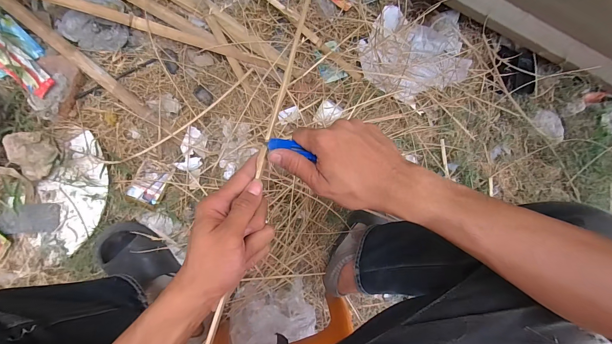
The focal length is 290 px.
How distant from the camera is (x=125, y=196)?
0.647m

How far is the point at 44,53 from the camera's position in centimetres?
61.9

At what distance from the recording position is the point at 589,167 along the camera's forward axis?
75.4 cm

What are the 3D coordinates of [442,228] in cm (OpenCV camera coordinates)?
(12.7, 5.2, 26.9)

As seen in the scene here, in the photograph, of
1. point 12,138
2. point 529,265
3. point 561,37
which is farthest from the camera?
point 561,37

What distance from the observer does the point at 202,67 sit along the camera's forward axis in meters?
0.682

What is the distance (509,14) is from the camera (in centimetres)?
66.5

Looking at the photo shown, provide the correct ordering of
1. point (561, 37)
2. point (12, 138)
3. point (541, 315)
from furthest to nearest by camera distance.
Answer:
point (561, 37), point (12, 138), point (541, 315)

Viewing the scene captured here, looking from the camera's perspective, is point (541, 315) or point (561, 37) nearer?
point (541, 315)

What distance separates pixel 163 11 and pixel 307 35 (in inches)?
12.60

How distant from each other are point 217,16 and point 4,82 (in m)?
0.450

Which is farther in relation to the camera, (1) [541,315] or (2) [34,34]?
(2) [34,34]

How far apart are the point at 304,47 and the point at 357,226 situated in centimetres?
44.6

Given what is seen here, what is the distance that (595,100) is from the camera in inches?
30.82

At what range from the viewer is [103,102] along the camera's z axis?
645mm

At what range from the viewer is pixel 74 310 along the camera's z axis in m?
0.383

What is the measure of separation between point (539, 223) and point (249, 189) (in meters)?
0.271

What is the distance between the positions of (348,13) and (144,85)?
20.27 inches

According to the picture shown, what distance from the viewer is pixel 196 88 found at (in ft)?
2.233

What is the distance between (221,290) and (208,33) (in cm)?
58.9

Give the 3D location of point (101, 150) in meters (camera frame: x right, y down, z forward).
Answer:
(-0.440, -0.046, 0.638)

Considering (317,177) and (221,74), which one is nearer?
(317,177)

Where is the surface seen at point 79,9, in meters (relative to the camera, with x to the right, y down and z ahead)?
(-0.453, -0.324, 0.588)
